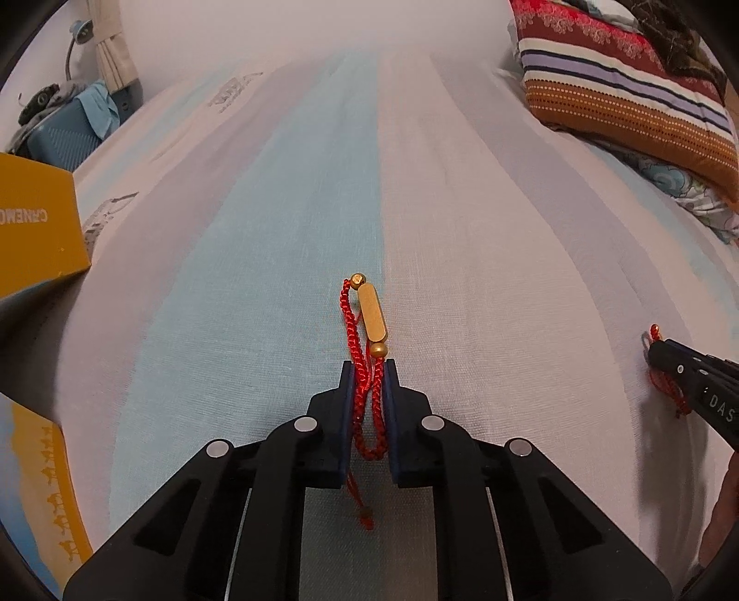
Estimate depth: the striped bedsheet at [287, 258]. [cm] Return JSON.
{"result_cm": 17.9}
Give the depth of the spot at pixel [348, 154] relative to the camera. [cm] Return JSON.
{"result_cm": 27.5}
Would you say the spot at pixel [186, 397] or the spot at pixel [187, 270] is farther from the camera? Return JSON.
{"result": "spot at pixel [187, 270]"}
Give me the depth of the spot at pixel [330, 266]. [cm] Return JSON.
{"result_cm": 17.4}
